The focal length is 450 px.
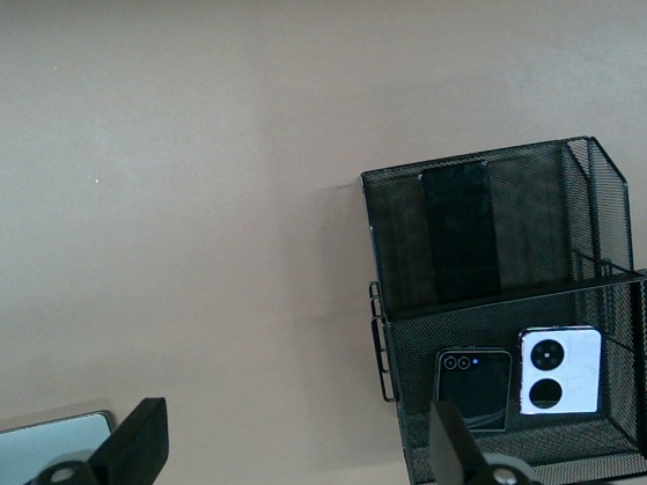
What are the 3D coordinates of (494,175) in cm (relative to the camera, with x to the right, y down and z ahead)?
(20.6, -8.1, 53.4)

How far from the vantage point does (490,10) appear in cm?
50.9

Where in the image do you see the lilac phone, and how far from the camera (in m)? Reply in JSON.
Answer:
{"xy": [560, 369], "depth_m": 0.421}

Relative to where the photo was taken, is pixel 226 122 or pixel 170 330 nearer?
pixel 226 122

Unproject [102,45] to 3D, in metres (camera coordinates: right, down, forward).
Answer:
(-0.257, -0.229, 0.525)

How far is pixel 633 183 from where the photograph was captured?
20.98 inches

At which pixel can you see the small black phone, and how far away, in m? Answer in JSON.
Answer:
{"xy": [473, 389], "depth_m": 0.424}

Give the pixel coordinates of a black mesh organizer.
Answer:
[608, 191]

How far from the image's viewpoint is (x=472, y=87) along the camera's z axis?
52.2 centimetres

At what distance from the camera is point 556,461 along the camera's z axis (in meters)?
0.45

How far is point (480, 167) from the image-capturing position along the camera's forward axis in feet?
1.73

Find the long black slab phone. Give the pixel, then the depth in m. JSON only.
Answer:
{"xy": [458, 230], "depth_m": 0.541}

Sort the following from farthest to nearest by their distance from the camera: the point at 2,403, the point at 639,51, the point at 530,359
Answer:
the point at 2,403, the point at 639,51, the point at 530,359

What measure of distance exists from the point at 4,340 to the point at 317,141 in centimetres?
47.8

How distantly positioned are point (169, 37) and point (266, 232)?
0.25 m

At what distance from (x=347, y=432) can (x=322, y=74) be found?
453 mm

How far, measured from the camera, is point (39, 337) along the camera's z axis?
578mm

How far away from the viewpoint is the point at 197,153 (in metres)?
0.54

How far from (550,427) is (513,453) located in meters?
0.08

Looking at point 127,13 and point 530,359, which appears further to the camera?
point 127,13

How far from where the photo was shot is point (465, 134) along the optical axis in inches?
20.88
